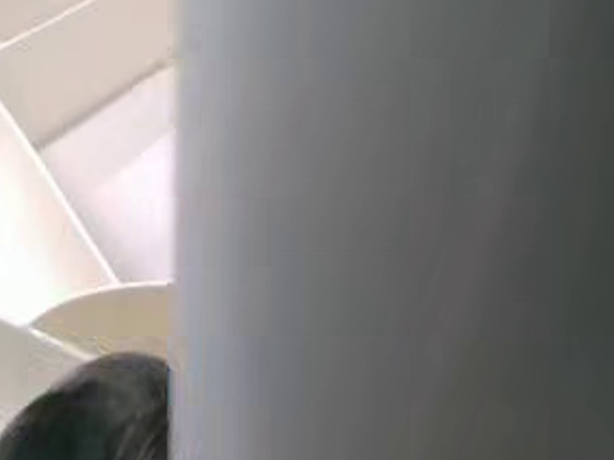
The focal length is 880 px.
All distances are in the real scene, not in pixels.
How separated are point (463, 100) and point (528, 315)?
13 mm

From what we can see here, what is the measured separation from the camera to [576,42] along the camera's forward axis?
4.7 cm

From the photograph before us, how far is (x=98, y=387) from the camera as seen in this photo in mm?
75

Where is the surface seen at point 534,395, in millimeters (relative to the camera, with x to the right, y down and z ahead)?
(14, 10, 53)

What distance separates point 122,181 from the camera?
0.220 meters

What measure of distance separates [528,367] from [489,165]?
0.013 metres

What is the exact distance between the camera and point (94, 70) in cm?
25.7

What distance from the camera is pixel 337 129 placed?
0.050 m

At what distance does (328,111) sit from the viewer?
0.050 m

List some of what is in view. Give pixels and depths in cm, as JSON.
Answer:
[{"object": "leg", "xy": [554, 302], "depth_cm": 5.1}]

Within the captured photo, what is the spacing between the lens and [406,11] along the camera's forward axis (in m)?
0.047

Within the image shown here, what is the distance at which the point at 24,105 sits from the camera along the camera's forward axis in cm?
23.4

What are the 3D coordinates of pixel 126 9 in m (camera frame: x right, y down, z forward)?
(-0.056, -0.068, 0.274)
